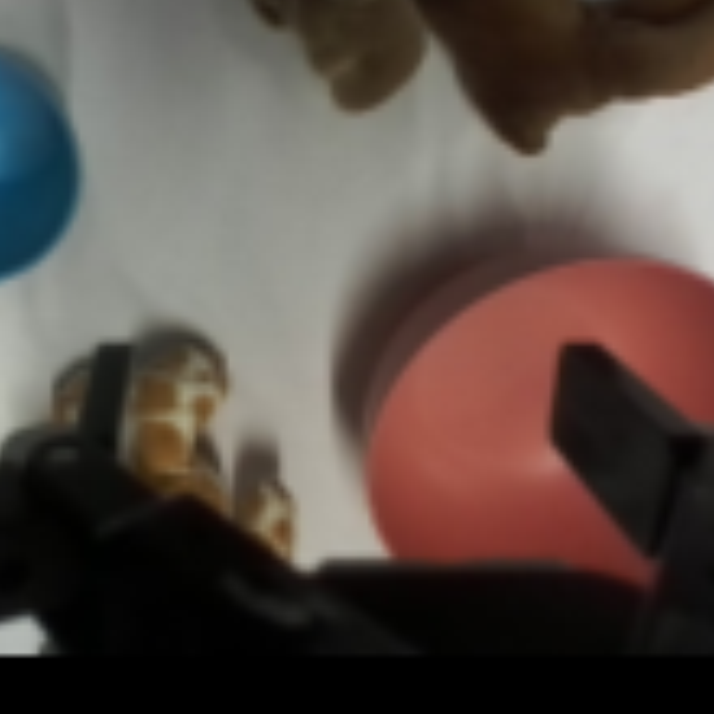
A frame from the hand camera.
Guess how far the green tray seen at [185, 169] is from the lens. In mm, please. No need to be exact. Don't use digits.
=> Not in frame.
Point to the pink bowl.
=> [483, 418]
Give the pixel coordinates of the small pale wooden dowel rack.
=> No small pale wooden dowel rack visible.
